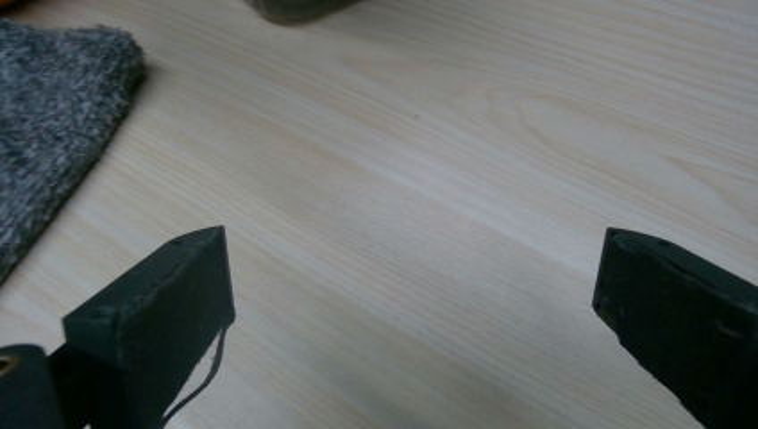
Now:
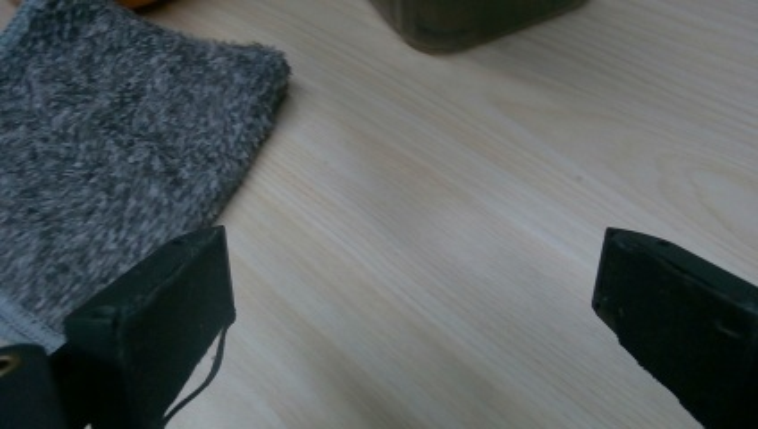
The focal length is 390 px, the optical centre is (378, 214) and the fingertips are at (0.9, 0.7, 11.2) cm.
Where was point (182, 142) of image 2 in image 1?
[29, 126]
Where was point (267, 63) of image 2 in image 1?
[112, 43]
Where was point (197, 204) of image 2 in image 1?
[43, 180]
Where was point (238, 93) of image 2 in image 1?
[83, 74]
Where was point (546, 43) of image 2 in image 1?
[392, 5]
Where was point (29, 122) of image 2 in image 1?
out of view
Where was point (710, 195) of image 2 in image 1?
[531, 117]
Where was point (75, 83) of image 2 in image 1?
out of view
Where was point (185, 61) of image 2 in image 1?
[34, 52]
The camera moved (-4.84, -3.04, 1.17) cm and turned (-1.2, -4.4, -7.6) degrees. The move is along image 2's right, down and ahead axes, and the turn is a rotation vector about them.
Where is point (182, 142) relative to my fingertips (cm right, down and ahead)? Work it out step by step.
Same point in image 1: (29, 126)
Lens distortion: small
With the camera's turn undone = (29, 126) rotated by (1.2, 4.4, 7.6) degrees = (92, 82)
Disparity in x = 92 − 182 = -90 px
Pixels from centre = 92 − 378 = -286 px
Depth = (focal length × move right − pixels from centre × move ahead) / disparity = (390 × (-4.84) − (-286) × 1.17) / (-90) = (-1887.6 − (-334.62)) / (-90) = -1552.98 / (-90) = 17.3 cm
Right of the camera = (x − centre x) × depth / focal length = (182 − 378) × 17.3 / 390 = -8.7 cm
Down from the camera = (y − centre y) × depth / focal length = (142 − 214) × 17.3 / 390 = -3.2 cm
Offset = (right, down, depth) − fingertips = (-8.7, -3.2, 17.3) − (0.9, 0.7, 11.2) = (-9.6, -3.9, 6.1) cm
Between the fingers? no
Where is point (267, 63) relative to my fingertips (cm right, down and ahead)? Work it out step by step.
Same point in image 1: (112, 43)
Lens distortion: small
With the camera's turn undone = (112, 43) rotated by (1.2, 4.4, 7.6) degrees = (175, 10)
Disparity in x = 175 − 267 = -92 px
Pixels from centre = 175 − 378 = -203 px
Depth = (focal length × move right − pixels from centre × move ahead) / disparity = (390 × (-4.84) − (-203) × 1.17) / (-92) = (-1887.6 − (-237.51)) / (-92) = -1650.09 / (-92) = 17.9 cm
Right of the camera = (x − centre x) × depth / focal length = (267 − 378) × 17.9 / 390 = -5.1 cm
Down from the camera = (y − centre y) × depth / focal length = (63 − 214) × 17.9 / 390 = -6.9 cm
Offset = (right, down, depth) − fingertips = (-5.1, -6.9, 17.9) − (0.9, 0.7, 11.2) = (-6.0, -7.6, 6.7) cm
Between the fingers? no
